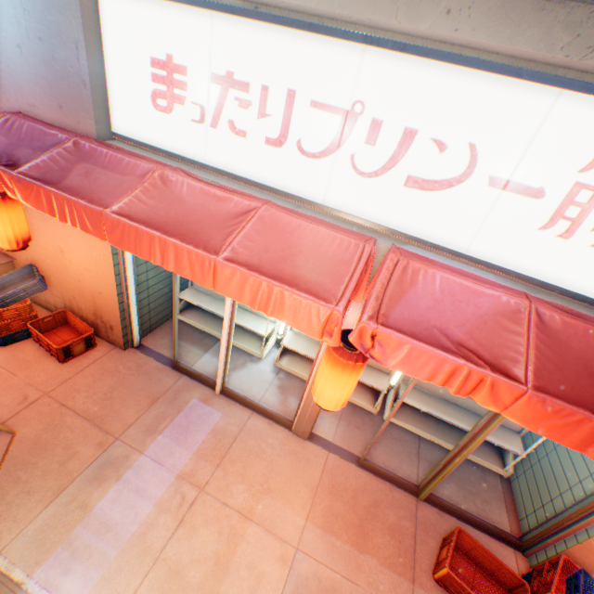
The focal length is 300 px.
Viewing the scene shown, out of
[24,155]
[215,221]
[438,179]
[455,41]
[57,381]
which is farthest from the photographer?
[57,381]

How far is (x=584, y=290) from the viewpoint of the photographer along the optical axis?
2.75m

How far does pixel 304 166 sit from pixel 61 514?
16.6 feet

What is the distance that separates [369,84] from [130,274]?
4500 millimetres

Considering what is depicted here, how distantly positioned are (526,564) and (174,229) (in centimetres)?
662

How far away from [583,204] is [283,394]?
504cm

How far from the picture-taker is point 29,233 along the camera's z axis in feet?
15.0

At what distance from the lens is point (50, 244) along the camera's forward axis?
518cm

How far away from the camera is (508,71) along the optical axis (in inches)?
90.4

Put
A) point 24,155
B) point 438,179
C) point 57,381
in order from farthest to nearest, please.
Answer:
point 57,381
point 24,155
point 438,179

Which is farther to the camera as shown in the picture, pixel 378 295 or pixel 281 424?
pixel 281 424

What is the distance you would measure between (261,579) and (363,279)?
148 inches

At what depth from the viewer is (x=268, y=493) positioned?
434 centimetres

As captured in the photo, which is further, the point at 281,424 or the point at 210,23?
the point at 281,424

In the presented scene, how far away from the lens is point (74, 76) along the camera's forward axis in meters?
3.50

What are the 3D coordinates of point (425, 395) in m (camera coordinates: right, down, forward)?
(2.49, 1.91, 5.75)

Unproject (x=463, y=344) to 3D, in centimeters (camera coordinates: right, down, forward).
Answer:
(140, 40, 250)

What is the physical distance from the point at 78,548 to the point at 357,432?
13.8 feet

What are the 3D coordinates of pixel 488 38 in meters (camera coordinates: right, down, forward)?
(1.35, -1.83, 2.10)

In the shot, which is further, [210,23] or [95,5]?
[95,5]

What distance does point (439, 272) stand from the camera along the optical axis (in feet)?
8.96

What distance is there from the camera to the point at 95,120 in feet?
12.0

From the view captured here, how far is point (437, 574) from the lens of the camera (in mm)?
3893
